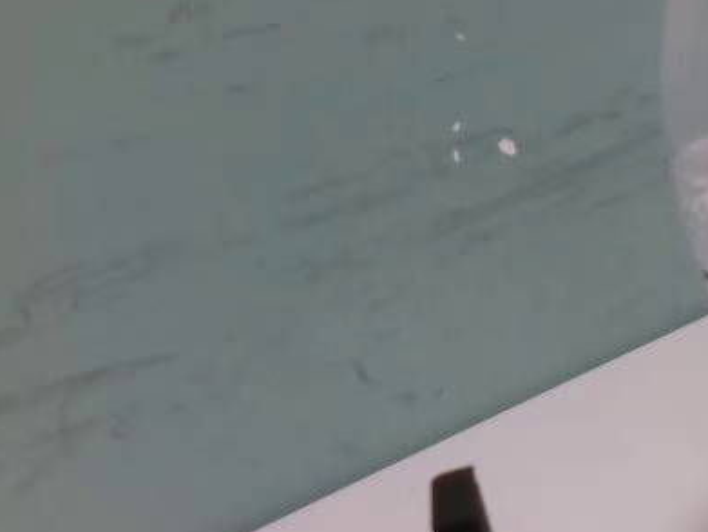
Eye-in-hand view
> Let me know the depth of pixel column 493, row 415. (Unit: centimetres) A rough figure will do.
54
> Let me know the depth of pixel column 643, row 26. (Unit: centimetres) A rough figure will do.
53
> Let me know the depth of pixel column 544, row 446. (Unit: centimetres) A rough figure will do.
49
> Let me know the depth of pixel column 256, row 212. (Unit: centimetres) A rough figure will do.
50
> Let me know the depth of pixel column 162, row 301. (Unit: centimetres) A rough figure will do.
49
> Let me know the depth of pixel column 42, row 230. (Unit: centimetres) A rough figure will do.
47
